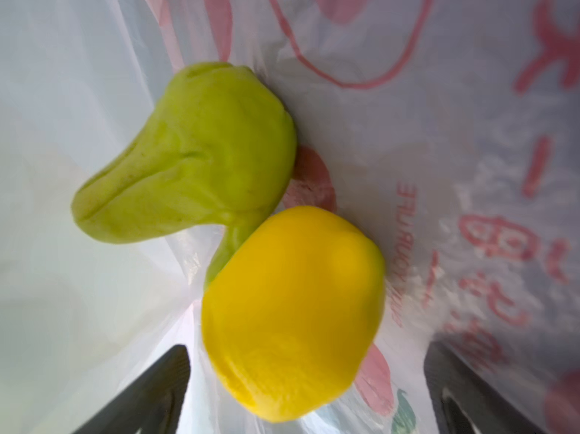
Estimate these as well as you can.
[INFO] shift to point the fingers at the green pear at [193, 154]: left: 3.8 centimetres, up: 6.6 centimetres
[INFO] the yellow lemon at [294, 312] distance (gripper tips): 2.7 centimetres
[INFO] jaw tips to the green pear at [193, 154] forward along the gripper's pointing direction: 2.7 centimetres
